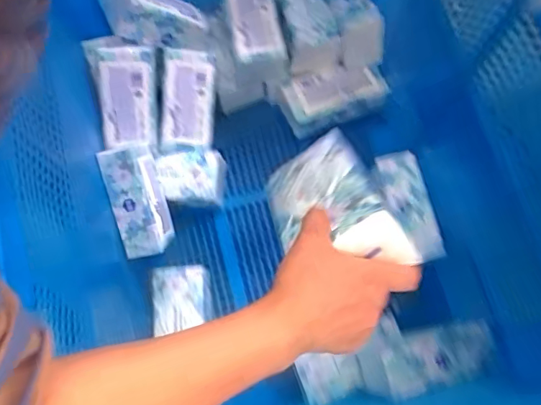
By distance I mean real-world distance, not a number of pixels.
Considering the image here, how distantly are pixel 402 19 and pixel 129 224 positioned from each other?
1.672 ft

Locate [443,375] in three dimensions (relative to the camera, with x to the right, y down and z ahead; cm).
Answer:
(23.2, 23.5, 66.4)

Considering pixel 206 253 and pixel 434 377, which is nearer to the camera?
pixel 434 377

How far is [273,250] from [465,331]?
1.064 feet

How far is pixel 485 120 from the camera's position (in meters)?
0.597

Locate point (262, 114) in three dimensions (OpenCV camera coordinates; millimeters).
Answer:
(-17, -162, 918)

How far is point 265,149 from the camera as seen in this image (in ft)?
2.980

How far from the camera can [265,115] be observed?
36.12 inches

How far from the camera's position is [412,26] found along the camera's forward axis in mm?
710

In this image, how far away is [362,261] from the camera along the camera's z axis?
0.372 meters

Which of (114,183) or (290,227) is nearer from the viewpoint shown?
(290,227)

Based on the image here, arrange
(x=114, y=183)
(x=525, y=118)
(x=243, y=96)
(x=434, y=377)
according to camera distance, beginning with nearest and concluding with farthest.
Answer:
(x=525, y=118)
(x=434, y=377)
(x=114, y=183)
(x=243, y=96)

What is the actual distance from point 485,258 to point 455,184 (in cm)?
11.0

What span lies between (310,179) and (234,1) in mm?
493

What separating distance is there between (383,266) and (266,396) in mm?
482

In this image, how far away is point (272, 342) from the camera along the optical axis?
0.314 m

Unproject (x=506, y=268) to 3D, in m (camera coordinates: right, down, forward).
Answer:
(0.290, 0.084, 0.622)

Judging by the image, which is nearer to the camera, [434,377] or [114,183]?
[434,377]

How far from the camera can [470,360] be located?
27.20 inches

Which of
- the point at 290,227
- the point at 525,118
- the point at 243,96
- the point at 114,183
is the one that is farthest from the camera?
the point at 243,96

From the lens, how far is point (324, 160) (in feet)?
1.536

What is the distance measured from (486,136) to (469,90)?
6.0 cm

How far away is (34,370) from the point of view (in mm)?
245
